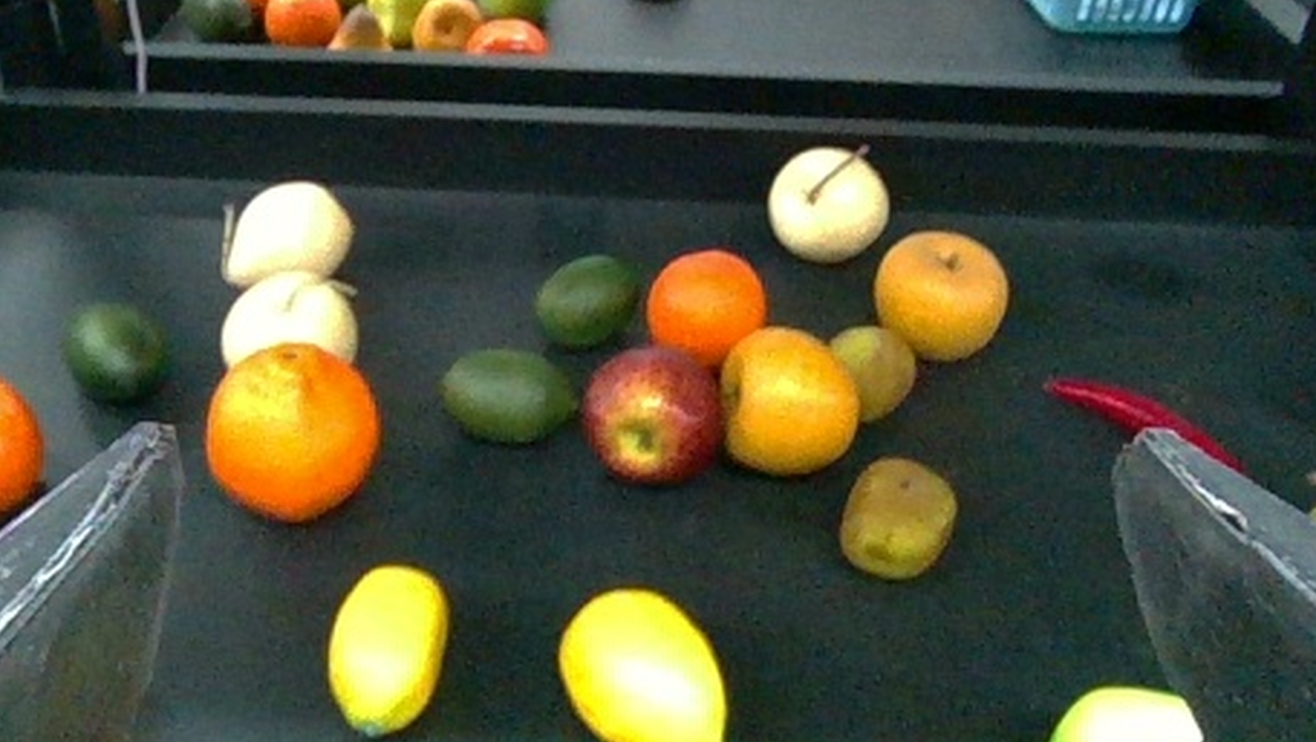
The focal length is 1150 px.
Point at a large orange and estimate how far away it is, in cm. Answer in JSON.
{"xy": [292, 422], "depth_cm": 63.5}
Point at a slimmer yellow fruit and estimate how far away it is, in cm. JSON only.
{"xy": [388, 639], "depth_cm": 54.9}
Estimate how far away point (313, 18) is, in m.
1.271
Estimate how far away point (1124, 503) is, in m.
0.103
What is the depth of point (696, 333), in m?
0.752
